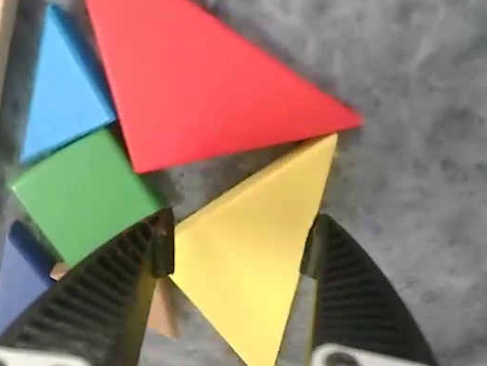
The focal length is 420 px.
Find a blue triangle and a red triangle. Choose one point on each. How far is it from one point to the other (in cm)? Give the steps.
Blue triangle: at (72, 105), depth ≈ 11.9 cm
Red triangle: at (200, 93), depth ≈ 11.6 cm
Difference across the image ≈ 3.6 cm
Depth difference = 11.9 − 11.6 = 0.3 cm
Total distance = √(difference across the image² + depth difference²) = √(3.6² + 0.3²) = 3.6 cm
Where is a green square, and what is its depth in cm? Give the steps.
Location: (84, 194)
Opposite edges: (38, 225), (129, 166)
Size in the image = √((129 − 38)² + (225 − 166)²) = 108 px
Physical size ≈ 3.4 cm
Depth = focal length × physical size / size in the image = 420 × 3.4 / 108 = 13.2 cm
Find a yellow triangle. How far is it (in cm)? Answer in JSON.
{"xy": [239, 246], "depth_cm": 13.1}
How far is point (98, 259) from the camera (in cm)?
10.1
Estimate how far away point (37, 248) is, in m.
0.14
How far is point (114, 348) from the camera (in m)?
0.08
